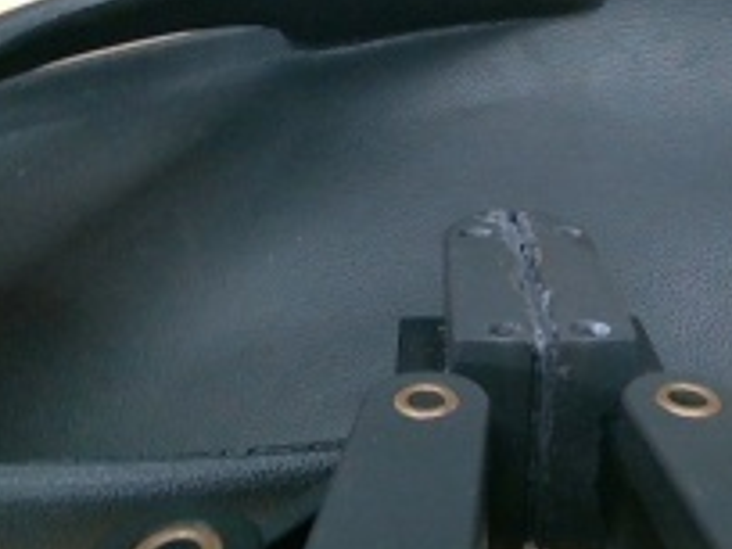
### Of the two, the surface at column 500, row 321 and the surface at column 170, row 170, which one is farther back?
The surface at column 170, row 170

### Tell me how far into the scene the surface at column 378, row 296 sits, measured from the camera. Roughly is fine.
About 13 cm

### Looking at this photo, what's the depth of the surface at column 256, row 44? Roughly is fine.
About 15 cm

### What distance is the surface at column 256, row 123 from the camera at? Roughly is fine.
About 15 cm

### How far from the camera would you say the surface at column 263, row 52 is? Roughly is fine.
About 15 cm

### Can you tell how far the surface at column 446, row 69 is from the camera? Roughly is fine.
About 15 cm

